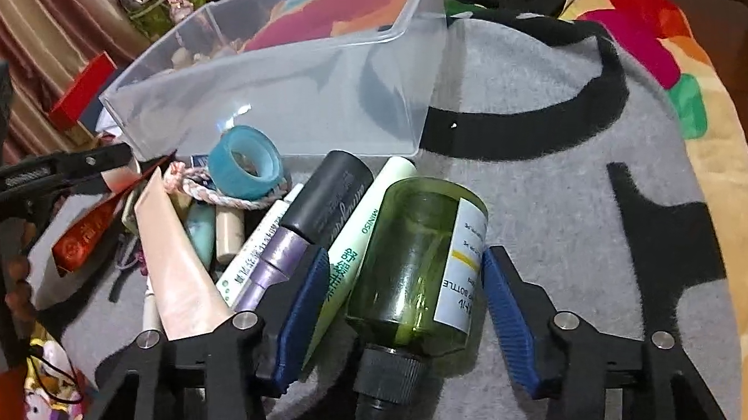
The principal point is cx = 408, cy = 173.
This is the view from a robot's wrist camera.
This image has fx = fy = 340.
Tell me the x, y and z of the teal tape roll as seen from the camera, in cm, with x right, y down, z forward.
Answer:
-8.2, -1.5, 16.5
Roughly where is the pale green tube relative to the camera, in cm? Use x right, y down, z forward for the axes and give x, y, z.
Answer:
-2.1, 3.1, 13.1
